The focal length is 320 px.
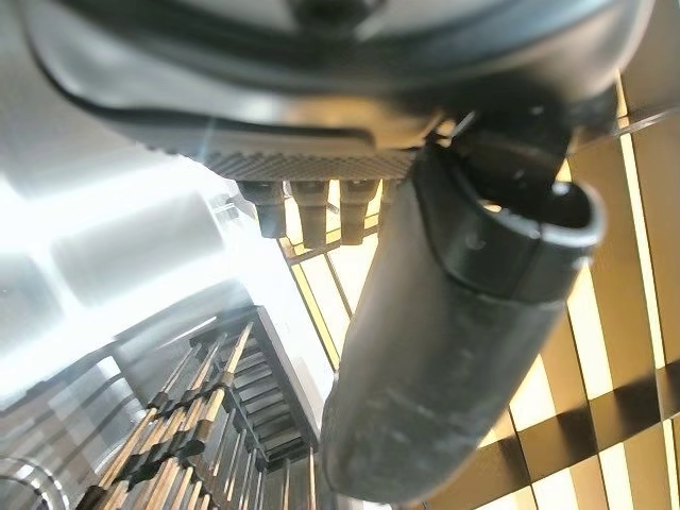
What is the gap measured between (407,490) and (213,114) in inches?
3.67

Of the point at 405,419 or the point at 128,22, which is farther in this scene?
the point at 405,419

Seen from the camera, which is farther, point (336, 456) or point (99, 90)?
point (336, 456)

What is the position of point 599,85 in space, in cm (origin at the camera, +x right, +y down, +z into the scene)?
(3.6, -2.7, 4.7)

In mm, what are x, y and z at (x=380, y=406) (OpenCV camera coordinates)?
(6, 30, 70)

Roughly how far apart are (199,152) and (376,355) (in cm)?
5.7

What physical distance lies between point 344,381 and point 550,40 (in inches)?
2.88

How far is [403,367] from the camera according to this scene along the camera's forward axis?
0.064 m

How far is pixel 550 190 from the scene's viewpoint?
0.057 m

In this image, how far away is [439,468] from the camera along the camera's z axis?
7.4 cm

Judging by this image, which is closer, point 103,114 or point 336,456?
point 103,114

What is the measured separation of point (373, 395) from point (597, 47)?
0.229ft

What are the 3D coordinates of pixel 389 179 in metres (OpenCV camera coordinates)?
(0.009, -0.024, 0.087)

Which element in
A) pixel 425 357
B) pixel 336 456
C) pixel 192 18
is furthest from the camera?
pixel 336 456

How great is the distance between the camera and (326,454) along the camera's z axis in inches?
3.63

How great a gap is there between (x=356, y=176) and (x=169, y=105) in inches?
1.62

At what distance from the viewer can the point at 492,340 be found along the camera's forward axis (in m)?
0.055

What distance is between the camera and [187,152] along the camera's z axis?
0.068m

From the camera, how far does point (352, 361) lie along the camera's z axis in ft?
0.243

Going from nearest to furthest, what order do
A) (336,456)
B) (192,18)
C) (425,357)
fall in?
(192,18), (425,357), (336,456)

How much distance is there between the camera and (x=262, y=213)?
0.125m

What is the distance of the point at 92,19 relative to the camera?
40 mm
